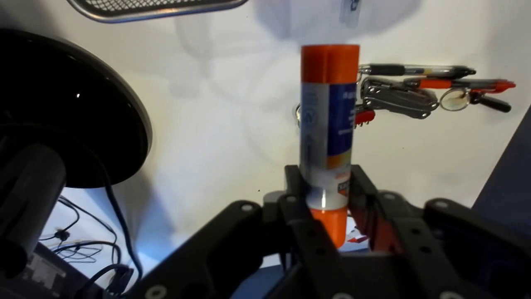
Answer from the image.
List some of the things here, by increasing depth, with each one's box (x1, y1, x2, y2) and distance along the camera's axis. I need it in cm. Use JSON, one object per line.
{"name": "black round lamp base", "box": [0, 29, 152, 188], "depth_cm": 29.2}
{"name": "black pen", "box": [358, 64, 476, 79], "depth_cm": 33.3}
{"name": "red pen", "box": [403, 78, 516, 93], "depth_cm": 35.2}
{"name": "small magnifying glass", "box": [439, 89, 511, 113], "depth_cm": 36.4}

